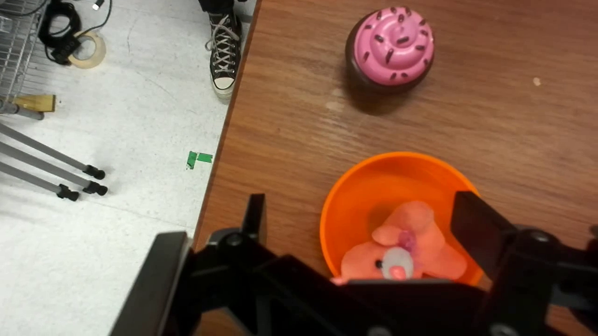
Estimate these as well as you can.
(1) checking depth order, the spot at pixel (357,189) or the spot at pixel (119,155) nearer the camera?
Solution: The spot at pixel (357,189)
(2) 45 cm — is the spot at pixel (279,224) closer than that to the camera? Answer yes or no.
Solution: Yes
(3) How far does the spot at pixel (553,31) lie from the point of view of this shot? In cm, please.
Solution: 22.2 cm
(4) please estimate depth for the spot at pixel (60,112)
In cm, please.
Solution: 103.9 cm
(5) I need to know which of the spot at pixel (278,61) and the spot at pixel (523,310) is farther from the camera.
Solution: The spot at pixel (278,61)
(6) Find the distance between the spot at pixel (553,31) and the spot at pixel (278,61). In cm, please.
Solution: 17.9 cm
